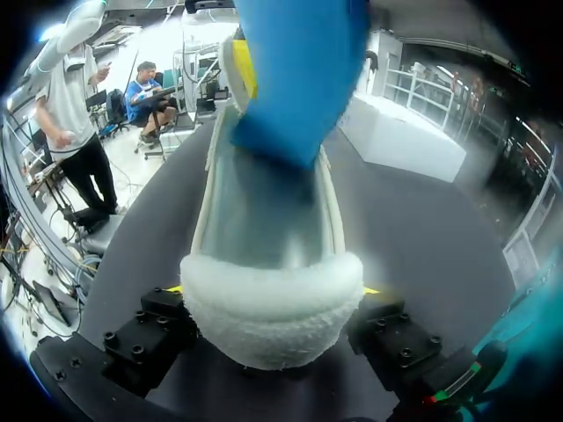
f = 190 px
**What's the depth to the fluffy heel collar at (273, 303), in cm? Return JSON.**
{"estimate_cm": 4.9}

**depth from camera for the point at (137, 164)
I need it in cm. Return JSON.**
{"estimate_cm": 172.5}

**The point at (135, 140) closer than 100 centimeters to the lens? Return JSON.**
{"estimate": false}

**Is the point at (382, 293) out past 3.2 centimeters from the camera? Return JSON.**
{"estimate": true}

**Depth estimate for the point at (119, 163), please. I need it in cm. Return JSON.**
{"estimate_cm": 178.7}

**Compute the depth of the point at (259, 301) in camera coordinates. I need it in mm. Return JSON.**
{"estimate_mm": 49}

